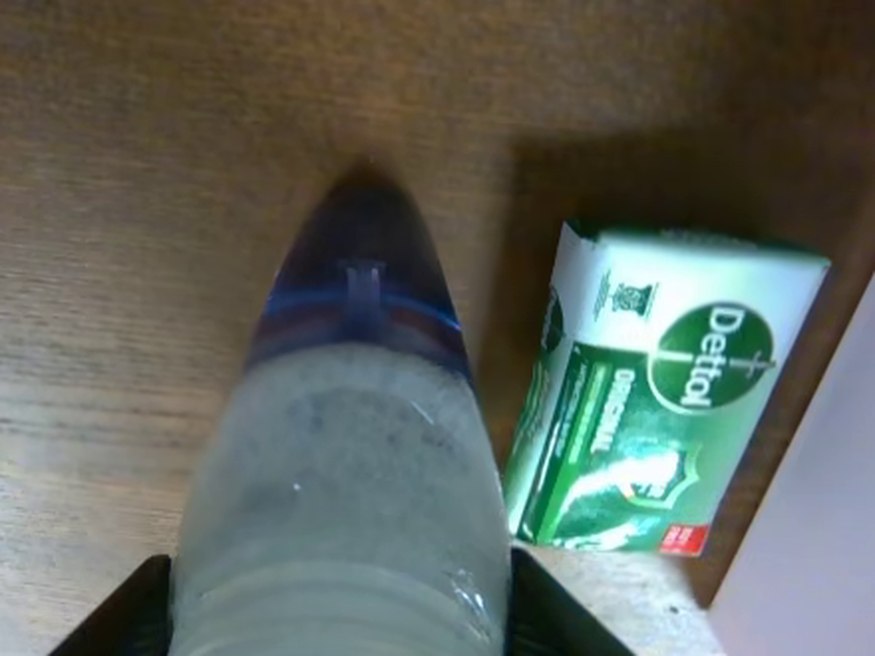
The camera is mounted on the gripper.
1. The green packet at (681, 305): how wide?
About 55 mm
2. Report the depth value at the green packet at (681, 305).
About 145 mm
